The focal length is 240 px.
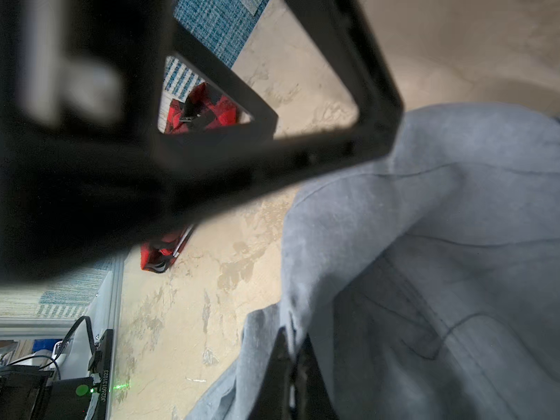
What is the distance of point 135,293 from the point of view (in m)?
0.426

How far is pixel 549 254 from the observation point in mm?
76

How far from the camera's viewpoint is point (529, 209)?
0.081 m

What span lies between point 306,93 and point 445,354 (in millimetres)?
221

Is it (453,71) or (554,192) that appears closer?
(554,192)

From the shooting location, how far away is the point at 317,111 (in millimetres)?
213

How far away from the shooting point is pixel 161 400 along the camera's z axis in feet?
0.855

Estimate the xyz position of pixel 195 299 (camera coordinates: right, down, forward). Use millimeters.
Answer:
(-95, 94, 272)

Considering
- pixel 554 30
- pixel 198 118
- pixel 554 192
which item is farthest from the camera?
pixel 198 118

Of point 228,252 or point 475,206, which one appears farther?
point 228,252

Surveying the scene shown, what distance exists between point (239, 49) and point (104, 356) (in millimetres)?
592

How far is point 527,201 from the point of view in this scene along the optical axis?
0.081 m

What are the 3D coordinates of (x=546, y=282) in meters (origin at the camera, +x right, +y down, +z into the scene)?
(0.090, 0.023, 0.075)

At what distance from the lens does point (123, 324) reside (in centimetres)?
42.6

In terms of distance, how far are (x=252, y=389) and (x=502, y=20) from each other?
0.727 ft

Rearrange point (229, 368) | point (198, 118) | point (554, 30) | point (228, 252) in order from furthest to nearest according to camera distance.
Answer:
point (198, 118) > point (228, 252) > point (229, 368) > point (554, 30)

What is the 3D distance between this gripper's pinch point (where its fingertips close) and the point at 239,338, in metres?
0.122

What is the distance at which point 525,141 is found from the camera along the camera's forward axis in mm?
81

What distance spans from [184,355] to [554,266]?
0.291 metres

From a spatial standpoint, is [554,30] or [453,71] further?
[453,71]

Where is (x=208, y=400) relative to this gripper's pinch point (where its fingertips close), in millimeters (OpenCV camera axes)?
(-62, 98, 104)

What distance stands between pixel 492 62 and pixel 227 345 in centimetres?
25.8

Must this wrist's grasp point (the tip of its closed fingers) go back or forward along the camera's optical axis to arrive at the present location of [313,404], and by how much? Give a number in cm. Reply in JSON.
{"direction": "back", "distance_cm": 3.6}

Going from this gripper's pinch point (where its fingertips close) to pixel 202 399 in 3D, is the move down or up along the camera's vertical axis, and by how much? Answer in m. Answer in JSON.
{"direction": "down", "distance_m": 0.102}

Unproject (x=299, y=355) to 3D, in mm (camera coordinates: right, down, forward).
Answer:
(6, 44, 76)

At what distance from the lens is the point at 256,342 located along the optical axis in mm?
122

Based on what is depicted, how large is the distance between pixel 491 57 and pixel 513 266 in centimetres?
10.7
